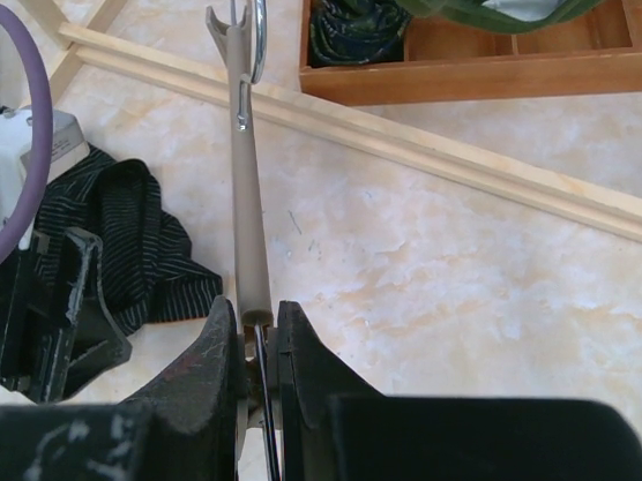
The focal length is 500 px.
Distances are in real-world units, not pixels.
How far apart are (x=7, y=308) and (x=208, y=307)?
0.531ft

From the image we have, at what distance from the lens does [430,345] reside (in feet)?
1.238

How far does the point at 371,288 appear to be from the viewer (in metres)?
0.397

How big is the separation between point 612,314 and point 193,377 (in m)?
0.370

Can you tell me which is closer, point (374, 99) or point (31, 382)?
point (31, 382)

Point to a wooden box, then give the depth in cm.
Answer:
(544,74), 41.4 cm

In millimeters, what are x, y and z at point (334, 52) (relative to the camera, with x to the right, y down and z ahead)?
(10, -157, 418)

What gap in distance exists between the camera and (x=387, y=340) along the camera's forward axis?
382mm

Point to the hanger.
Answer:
(246, 192)

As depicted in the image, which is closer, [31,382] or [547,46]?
[31,382]

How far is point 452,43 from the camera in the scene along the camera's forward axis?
0.462 m

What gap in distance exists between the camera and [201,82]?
46.6cm

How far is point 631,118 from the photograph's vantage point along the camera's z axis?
0.426 meters

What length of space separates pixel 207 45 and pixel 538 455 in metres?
0.532

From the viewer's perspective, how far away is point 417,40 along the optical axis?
0.465 m

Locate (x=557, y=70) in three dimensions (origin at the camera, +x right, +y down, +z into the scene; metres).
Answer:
(0.187, -0.135, 0.410)

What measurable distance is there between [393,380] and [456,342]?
55mm

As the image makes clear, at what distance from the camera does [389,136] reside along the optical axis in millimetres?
397

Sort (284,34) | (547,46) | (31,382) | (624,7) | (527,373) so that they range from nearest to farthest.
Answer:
1. (31,382)
2. (527,373)
3. (624,7)
4. (547,46)
5. (284,34)
